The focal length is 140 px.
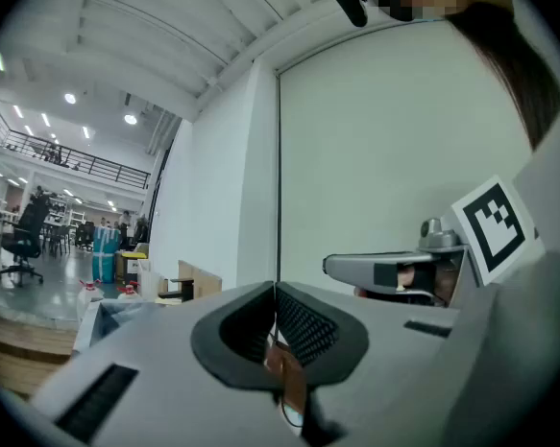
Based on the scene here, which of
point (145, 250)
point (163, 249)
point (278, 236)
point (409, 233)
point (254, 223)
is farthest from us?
point (145, 250)

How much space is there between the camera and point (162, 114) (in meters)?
3.119

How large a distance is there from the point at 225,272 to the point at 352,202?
585 mm

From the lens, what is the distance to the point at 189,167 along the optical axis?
1157 millimetres

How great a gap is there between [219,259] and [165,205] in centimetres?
149.7

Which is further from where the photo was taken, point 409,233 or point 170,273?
point 170,273

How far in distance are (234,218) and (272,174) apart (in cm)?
34.2

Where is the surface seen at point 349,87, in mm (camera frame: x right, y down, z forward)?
(411, -776, 588)

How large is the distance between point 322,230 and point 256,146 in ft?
1.690

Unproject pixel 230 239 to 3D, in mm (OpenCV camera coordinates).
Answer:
(-200, 65, 564)

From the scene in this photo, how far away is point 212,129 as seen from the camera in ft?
3.345

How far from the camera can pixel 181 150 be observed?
157.0 cm

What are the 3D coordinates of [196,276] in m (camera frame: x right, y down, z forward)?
(-0.445, 0.293, 0.693)

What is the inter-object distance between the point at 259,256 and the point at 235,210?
229 millimetres

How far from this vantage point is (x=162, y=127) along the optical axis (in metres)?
3.599

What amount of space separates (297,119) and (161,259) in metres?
1.818

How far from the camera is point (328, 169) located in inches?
24.38

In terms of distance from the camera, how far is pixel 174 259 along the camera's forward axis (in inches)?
40.32

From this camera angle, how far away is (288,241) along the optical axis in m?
0.681

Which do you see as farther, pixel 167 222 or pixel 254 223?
pixel 167 222

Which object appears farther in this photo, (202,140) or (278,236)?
(202,140)

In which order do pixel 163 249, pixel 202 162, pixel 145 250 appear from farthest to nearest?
pixel 145 250 > pixel 163 249 > pixel 202 162

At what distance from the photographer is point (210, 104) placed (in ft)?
4.267
